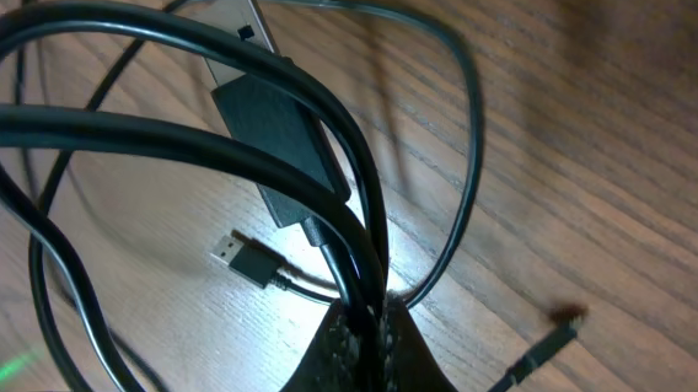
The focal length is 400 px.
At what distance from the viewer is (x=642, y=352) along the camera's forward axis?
152 millimetres

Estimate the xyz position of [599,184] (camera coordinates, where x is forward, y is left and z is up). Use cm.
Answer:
(14.2, -9.1, 0.4)

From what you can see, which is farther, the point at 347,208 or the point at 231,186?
the point at 231,186

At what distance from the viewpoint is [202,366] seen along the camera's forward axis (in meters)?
0.250

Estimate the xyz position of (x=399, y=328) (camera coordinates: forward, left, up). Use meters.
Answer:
(0.074, -0.010, -0.025)

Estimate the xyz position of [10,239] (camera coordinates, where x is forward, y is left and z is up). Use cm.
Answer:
(29.0, 24.5, -3.1)

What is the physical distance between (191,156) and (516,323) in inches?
6.05

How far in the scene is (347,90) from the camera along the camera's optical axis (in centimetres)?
16.7

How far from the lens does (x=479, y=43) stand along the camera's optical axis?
14.4 centimetres

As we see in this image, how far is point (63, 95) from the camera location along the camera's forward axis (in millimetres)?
230

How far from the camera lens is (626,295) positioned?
14.9 centimetres

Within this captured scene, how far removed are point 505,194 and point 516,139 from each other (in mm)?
22

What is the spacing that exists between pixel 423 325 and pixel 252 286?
9.3 cm

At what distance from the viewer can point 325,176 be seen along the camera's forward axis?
9.8 centimetres

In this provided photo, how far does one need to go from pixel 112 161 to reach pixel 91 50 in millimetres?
60

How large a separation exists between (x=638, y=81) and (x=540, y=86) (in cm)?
3.0

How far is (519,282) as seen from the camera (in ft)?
0.533

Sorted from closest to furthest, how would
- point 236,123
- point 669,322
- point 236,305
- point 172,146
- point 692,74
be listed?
point 172,146 < point 236,123 < point 692,74 < point 669,322 < point 236,305

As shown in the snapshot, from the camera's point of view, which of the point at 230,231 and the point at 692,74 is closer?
the point at 692,74

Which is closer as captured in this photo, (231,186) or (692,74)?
(692,74)

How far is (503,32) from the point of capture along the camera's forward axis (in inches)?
5.53

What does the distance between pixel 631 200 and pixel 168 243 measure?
225mm

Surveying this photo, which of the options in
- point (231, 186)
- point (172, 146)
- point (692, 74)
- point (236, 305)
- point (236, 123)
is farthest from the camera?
point (236, 305)
